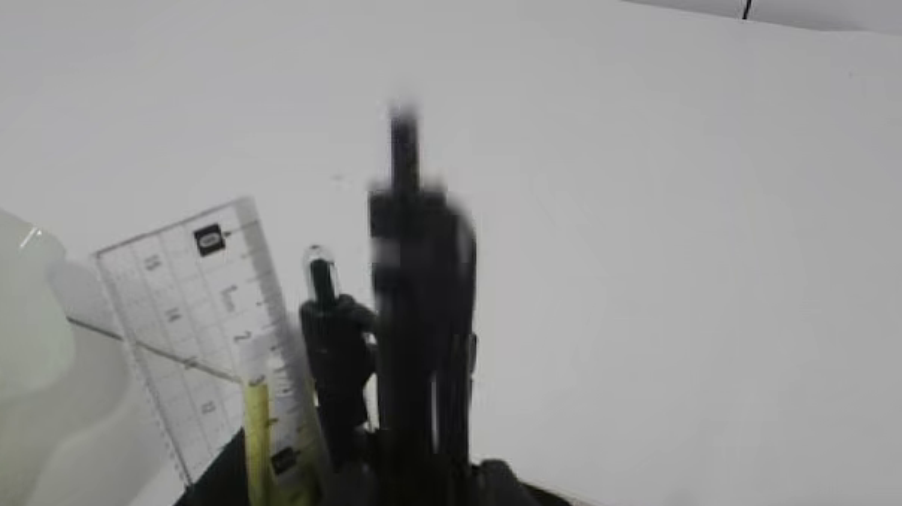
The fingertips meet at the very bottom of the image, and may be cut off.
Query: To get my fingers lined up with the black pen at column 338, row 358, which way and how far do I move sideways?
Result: The lateral offset of the black pen at column 338, row 358 from the gripper fingertips is 1.5 cm left.
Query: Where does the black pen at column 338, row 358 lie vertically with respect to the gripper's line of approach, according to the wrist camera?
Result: In the eye-in-hand camera, the up/down gap between the gripper's aim and the black pen at column 338, row 358 is 0.9 cm up.
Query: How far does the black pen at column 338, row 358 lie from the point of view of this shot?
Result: Looking through the camera, the black pen at column 338, row 358 is about 14.3 cm away.
